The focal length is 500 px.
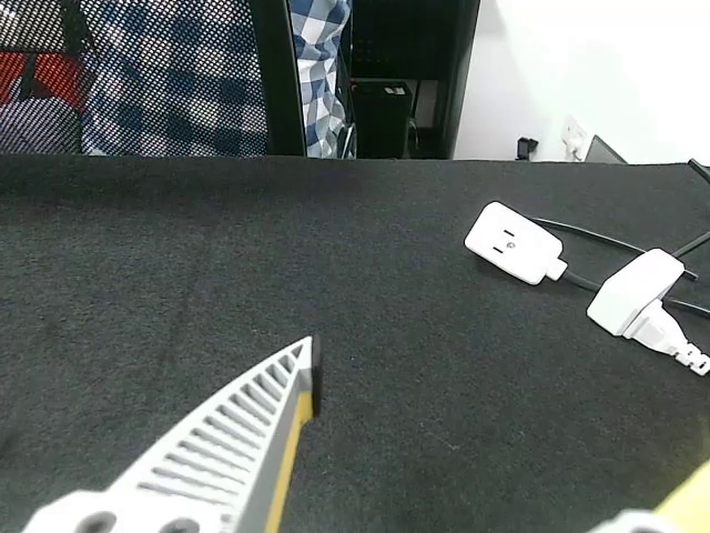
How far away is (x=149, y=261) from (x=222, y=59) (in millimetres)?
224

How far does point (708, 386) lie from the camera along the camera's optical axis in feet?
0.774

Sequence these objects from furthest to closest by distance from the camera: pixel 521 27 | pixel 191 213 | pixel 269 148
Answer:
pixel 521 27 > pixel 269 148 > pixel 191 213

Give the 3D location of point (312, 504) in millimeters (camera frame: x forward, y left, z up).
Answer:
(189, 12, -90)

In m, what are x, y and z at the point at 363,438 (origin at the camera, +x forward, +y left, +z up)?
(0.210, -0.008, -0.073)

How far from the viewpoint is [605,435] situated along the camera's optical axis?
214 millimetres

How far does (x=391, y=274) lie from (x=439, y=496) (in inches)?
5.09

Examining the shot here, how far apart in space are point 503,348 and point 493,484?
0.073m

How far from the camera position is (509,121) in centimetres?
145.0

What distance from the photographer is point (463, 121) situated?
1.520m

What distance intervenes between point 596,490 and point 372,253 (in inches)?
6.53

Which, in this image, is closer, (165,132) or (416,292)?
(416,292)

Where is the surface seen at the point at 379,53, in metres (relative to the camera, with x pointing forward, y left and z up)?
(1.361, -0.099, 0.559)

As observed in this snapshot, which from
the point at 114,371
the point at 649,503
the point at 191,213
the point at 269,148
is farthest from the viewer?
the point at 269,148

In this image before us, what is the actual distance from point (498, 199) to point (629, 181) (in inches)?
4.42

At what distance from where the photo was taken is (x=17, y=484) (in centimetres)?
19.2

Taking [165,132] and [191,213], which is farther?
[165,132]

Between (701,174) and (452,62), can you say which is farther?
(452,62)

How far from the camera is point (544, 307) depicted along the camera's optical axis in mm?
275

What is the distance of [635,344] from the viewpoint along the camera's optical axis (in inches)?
10.04

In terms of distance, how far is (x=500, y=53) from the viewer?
137.0cm

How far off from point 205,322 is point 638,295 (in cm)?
21.5

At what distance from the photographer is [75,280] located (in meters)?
0.282
